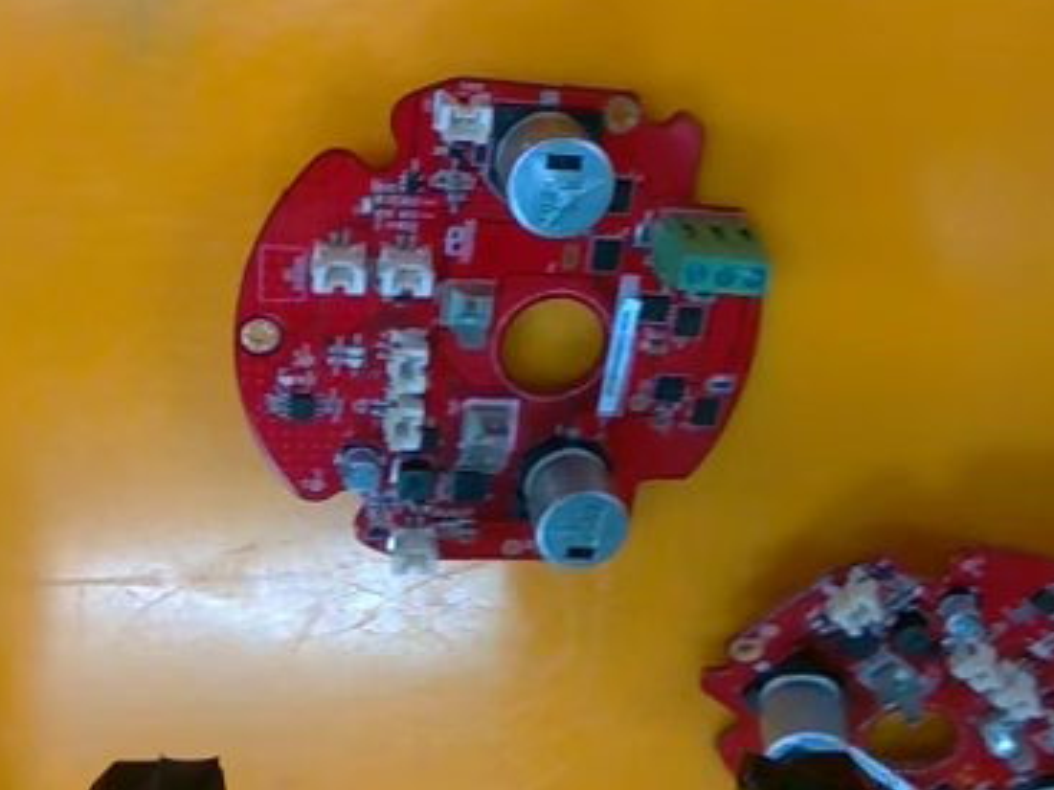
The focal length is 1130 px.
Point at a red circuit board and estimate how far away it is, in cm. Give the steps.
Position in the image: (323, 380)
Opposite edges: (245, 398), (651, 263)
Size in pixels = √((651 - 245)² + (398 - 263)²) = 428 px
True size ≈ 7.4 cm
Distance = focal length · true size / size in pixels = 1130 · 7.4 / 428 = 19.5 cm
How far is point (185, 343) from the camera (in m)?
0.207
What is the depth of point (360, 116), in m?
0.190
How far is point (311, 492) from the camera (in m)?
0.206
